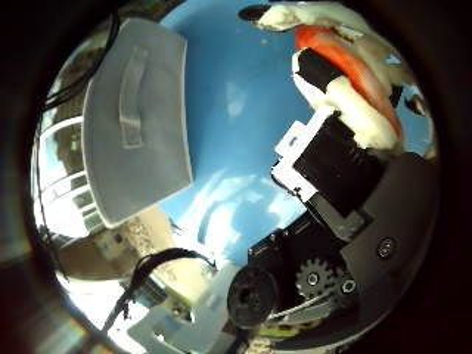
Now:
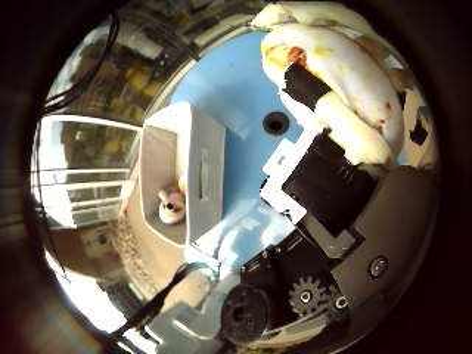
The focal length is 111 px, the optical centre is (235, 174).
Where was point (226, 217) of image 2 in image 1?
[199, 176]
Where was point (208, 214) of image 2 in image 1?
[149, 166]
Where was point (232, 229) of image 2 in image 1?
[213, 197]
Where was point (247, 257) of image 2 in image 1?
[245, 245]
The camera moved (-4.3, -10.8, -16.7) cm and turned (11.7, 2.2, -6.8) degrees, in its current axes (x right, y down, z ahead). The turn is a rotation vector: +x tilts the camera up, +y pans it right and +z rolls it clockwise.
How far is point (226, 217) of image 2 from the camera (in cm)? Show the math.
In image 1: (199, 176)
Lens distortion: small
Without the rotation = (199, 176) rotated by (-11.7, -2.2, 6.8) degrees = (192, 194)
Disparity in x = 192 − 226 = -34 px
Pixels from centre = 192 − 235 = -43 px
Depth = (focal length × move right − pixels from centre × move ahead) / disparity = (111 × (-4.3) − (-43) × (-16.7)) / (-34) = (-477.3 − 718.1) / (-34) = -1195.4 / (-34) = 35.2 cm
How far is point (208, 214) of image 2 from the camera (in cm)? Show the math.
In image 1: (149, 166)
Lens distortion: too large to triangulate
Estimated depth ≈ 28.7 cm
